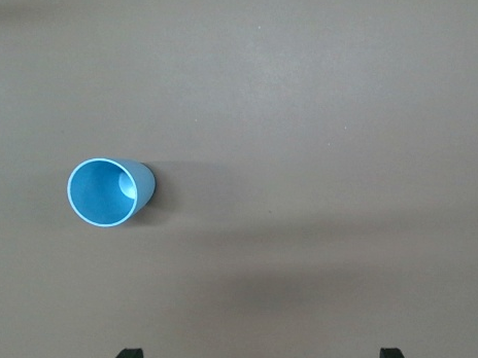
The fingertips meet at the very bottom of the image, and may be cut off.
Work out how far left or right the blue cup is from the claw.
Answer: Left by 8.8 inches
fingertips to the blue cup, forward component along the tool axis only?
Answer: Roughly 14.4 inches
